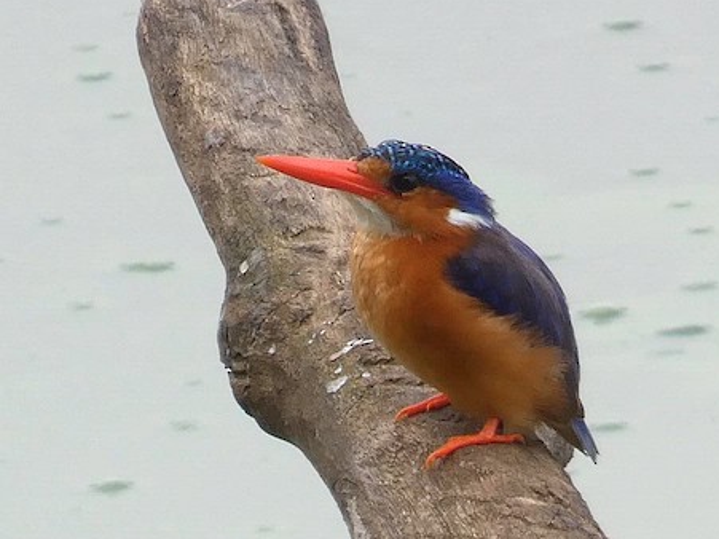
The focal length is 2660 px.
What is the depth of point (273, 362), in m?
0.671
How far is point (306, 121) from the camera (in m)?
0.723
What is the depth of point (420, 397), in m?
0.652
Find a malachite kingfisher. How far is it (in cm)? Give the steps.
Position in the image: (456, 294)
Endpoints: (357, 157), (593, 460)
Span in the image = √((593 - 357)² + (460 - 157)²) = 384 px
Real span ≈ 9.2 cm
Depth = focal length × real span / span in the image = 2660 × 9.2 / 384 = 63.7 cm
